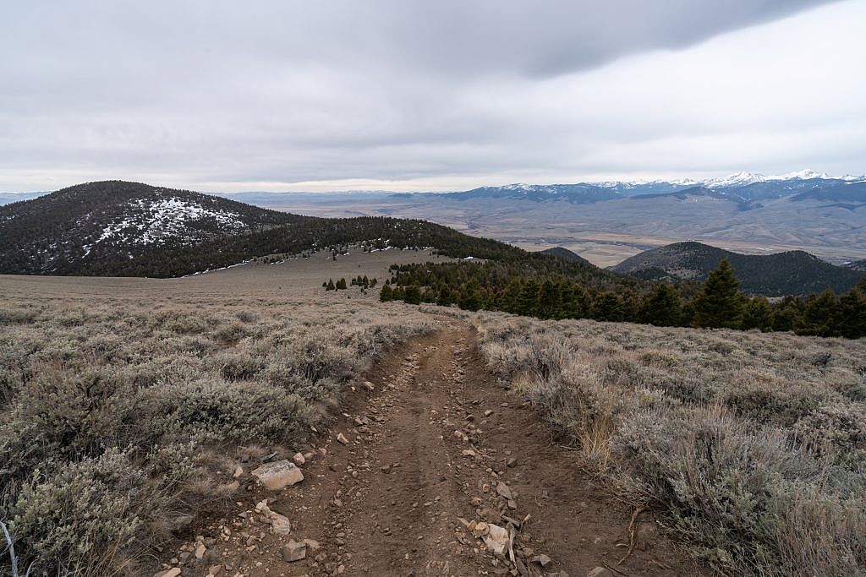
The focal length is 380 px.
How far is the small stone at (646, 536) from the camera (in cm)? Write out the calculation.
Endpoints: (644, 522), (644, 550)
True size ≈ 24.5 cm
Size in pixels = 550 - 522 = 28 px
Distance from the camera = focal length * true size / size in pixels = 380 * 24.5 / 28 = 332.5 cm
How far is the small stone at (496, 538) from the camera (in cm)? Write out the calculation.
Endpoints: (496, 525), (496, 555)
True size ≈ 27.8 cm
Size in pixels = 555 - 525 = 30 px
Distance from the camera = focal length * true size / size in pixels = 380 * 27.8 / 30 = 352.1 cm
